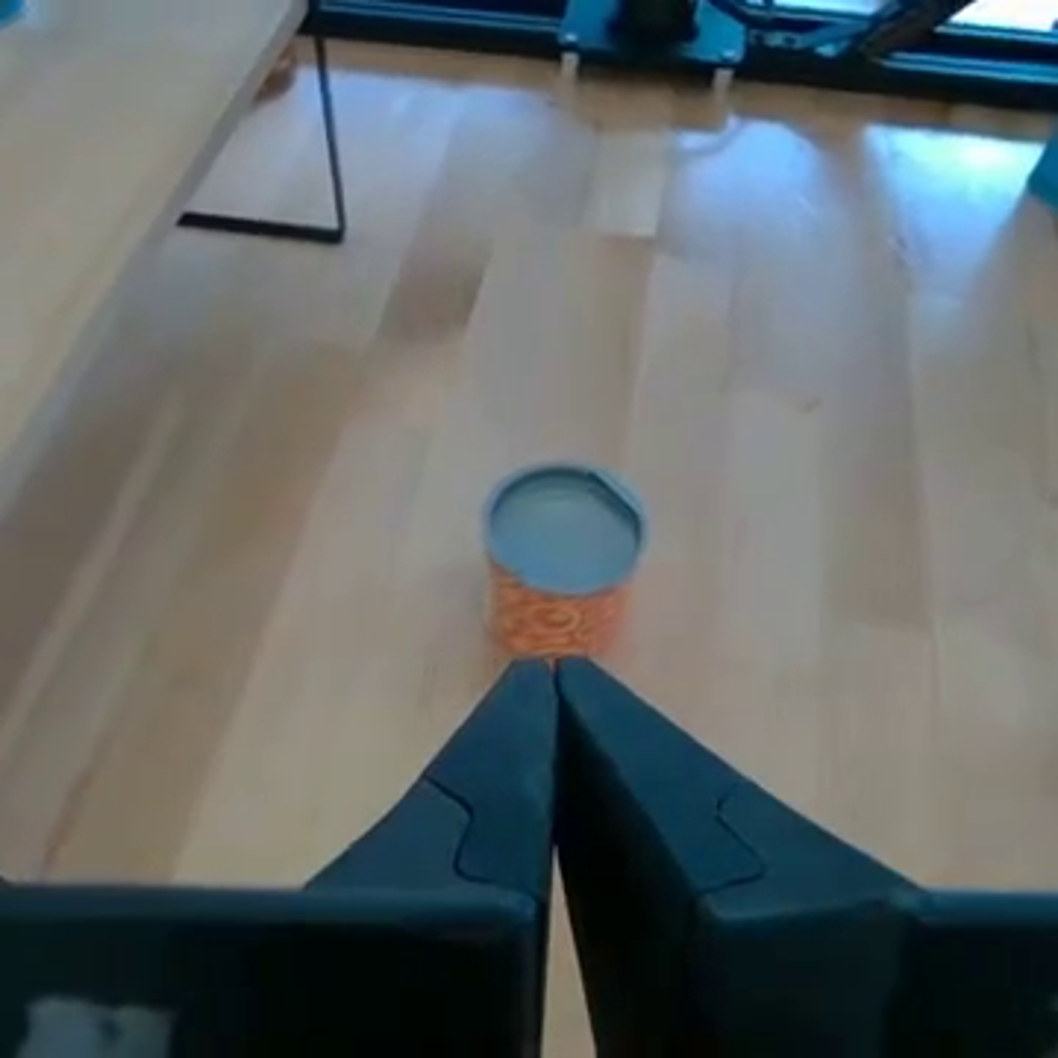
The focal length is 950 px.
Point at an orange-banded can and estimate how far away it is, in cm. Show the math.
Pixel: (568, 518)
Opposite edges: (489, 559), (636, 559)
Apparent span = 636 − 489 = 147 px
Physical span ≈ 5.8 cm
Distance from the camera = focal length × physical span ÷ apparent span = 950 × 5.8 ÷ 147 = 37.5 cm
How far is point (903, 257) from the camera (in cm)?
55.9
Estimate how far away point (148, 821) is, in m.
0.367
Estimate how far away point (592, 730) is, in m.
0.085
